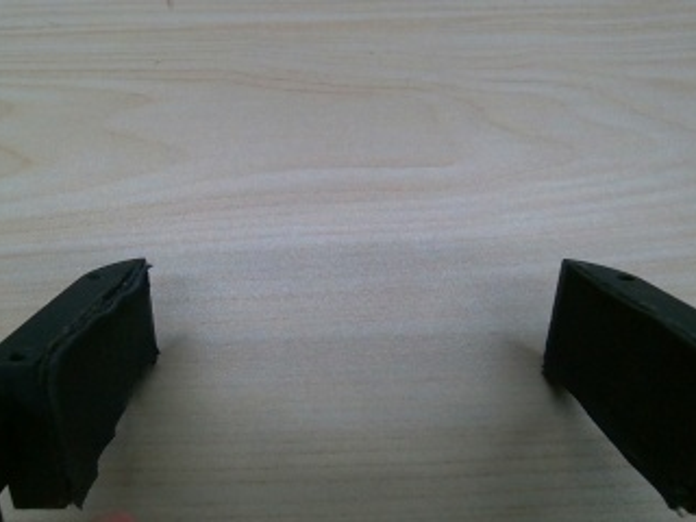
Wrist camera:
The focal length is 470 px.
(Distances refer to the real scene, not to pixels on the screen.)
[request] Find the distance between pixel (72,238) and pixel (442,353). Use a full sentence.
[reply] The estimated distance from pixel (442,353) to pixel (72,238) is 0.093 m.
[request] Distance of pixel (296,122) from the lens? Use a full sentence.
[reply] From where the picture was taken, pixel (296,122) is about 0.132 m away.
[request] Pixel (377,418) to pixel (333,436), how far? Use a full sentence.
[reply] Measured in 3D, the distance from pixel (377,418) to pixel (333,436) is 0.010 m.
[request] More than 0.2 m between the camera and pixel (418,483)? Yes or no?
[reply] no
